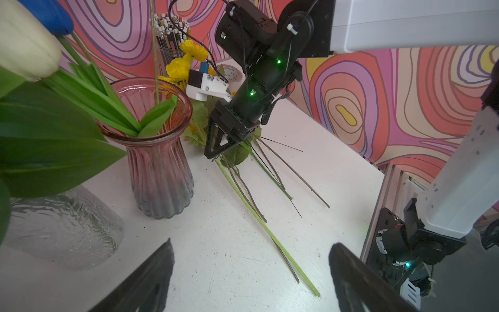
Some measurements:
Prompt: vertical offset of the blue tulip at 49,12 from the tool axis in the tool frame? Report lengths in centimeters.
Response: up 11.6

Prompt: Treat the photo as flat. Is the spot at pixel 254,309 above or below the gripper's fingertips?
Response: below

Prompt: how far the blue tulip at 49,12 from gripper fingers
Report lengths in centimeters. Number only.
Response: 20.4

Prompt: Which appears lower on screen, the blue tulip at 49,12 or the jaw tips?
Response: the jaw tips

